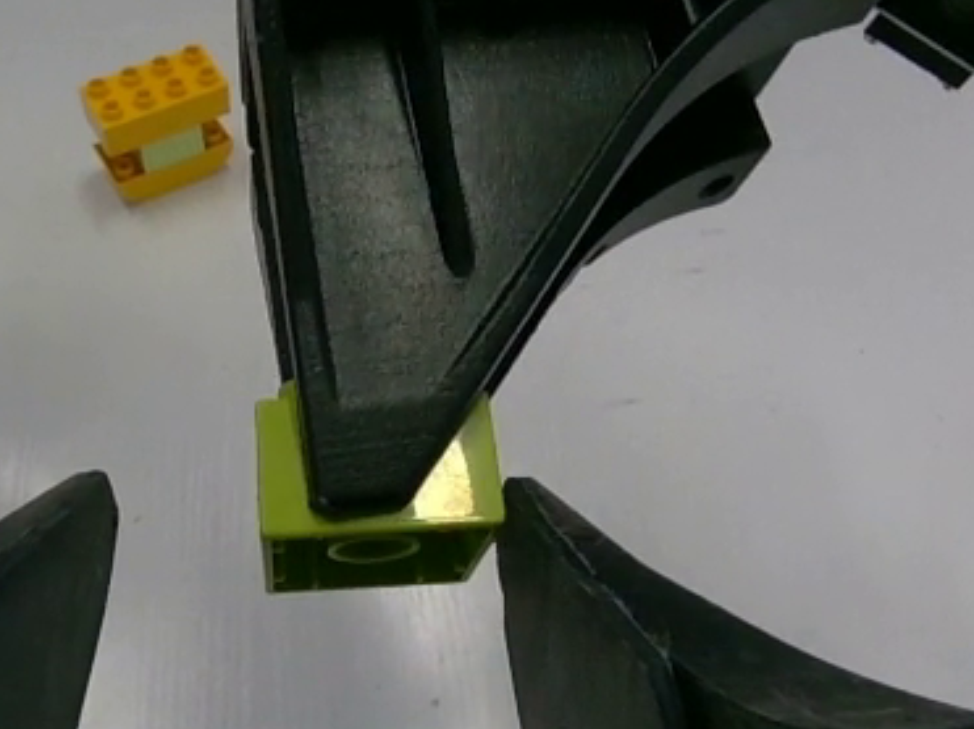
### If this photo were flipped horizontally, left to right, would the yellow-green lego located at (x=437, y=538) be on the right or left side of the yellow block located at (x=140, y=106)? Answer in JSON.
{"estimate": "left"}

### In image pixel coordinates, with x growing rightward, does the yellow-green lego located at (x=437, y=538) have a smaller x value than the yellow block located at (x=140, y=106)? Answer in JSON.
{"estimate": "no"}

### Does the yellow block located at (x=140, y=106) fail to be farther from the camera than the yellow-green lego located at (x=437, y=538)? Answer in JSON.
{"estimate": "no"}

